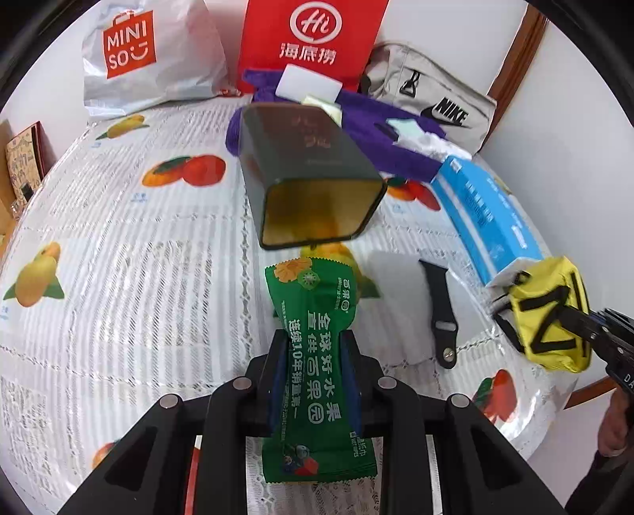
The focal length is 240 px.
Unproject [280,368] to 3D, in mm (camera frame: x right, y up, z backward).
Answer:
(-13, -37, -92)

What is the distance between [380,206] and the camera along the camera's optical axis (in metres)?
0.227

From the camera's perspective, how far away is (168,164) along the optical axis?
0.630 feet

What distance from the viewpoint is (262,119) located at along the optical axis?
0.152 meters

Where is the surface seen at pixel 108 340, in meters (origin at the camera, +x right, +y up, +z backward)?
(-0.123, -0.039, -0.105)

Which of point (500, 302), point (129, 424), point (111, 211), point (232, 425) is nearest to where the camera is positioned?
point (232, 425)

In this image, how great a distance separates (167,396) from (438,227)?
0.273 meters

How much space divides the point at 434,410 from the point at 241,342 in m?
0.103

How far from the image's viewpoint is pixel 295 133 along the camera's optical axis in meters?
0.146

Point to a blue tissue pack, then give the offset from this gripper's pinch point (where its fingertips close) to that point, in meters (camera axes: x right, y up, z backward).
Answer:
[487,214], offset (0.178, 0.097, -0.066)

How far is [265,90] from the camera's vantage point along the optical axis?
253 mm

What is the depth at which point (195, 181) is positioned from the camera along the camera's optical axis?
0.187m

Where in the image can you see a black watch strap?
(440, 309)

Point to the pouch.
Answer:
[550, 317]

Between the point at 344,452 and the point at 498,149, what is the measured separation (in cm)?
87.6

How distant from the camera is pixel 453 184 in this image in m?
0.241

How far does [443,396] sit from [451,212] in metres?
0.212

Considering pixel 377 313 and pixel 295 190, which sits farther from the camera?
pixel 377 313

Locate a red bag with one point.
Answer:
(313, 40)

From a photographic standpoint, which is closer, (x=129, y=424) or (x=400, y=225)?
(x=129, y=424)

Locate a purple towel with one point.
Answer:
[380,135]

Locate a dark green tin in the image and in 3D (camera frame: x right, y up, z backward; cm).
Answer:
(313, 174), at (0.0, 5.5, -12.5)

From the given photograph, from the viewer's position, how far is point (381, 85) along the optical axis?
1.192ft
